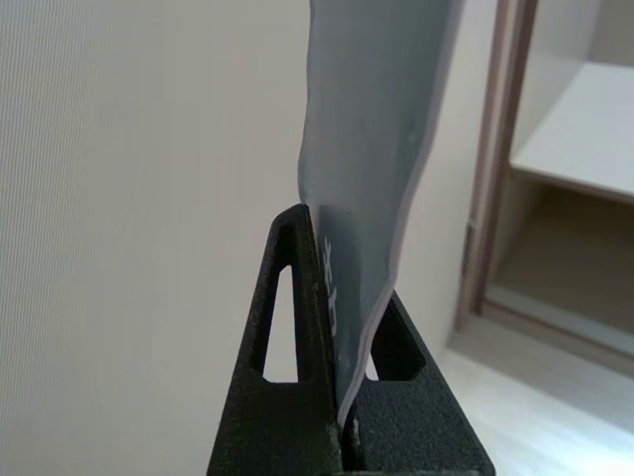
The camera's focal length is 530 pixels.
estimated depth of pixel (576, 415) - 1101 millimetres
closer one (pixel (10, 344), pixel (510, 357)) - pixel (10, 344)
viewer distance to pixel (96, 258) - 295 millimetres
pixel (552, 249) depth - 1340 millimetres
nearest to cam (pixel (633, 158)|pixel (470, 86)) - pixel (470, 86)
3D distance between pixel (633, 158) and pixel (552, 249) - 385 millimetres
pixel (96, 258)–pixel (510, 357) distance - 1083 millimetres
